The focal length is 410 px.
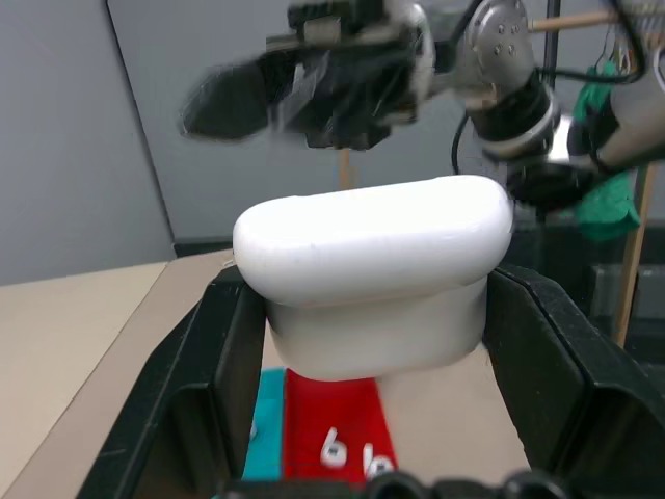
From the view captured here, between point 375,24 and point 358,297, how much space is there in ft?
0.505

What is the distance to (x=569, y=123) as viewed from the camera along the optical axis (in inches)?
12.25

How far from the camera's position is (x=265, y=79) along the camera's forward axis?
189 millimetres

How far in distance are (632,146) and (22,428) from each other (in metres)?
0.534

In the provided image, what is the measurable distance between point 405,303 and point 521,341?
0.022 m

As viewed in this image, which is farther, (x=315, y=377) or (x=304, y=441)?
(x=304, y=441)

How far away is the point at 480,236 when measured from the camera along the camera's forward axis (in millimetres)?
71

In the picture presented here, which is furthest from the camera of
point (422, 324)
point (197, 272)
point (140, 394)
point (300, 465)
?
point (197, 272)

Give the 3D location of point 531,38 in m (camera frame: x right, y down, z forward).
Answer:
(0.129, -0.139, 0.261)

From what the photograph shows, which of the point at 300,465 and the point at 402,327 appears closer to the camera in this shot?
the point at 402,327

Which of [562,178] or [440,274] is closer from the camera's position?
[440,274]

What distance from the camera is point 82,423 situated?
13.81 inches

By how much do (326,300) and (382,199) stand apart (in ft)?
0.071

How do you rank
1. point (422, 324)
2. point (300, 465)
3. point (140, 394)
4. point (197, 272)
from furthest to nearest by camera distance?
point (197, 272) → point (300, 465) → point (422, 324) → point (140, 394)

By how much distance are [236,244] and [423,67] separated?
173 millimetres

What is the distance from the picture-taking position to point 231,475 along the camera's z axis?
0.069 metres

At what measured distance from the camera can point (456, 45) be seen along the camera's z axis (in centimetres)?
24.4

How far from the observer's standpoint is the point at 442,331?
3.44 inches

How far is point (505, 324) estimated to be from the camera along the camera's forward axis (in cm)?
8.2

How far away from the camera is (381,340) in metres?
0.088

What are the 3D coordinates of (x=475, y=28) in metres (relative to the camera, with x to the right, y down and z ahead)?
(0.086, -0.135, 0.243)

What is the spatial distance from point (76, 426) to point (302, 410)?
0.657 ft

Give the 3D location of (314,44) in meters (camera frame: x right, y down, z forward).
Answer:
(-0.008, -0.095, 0.185)
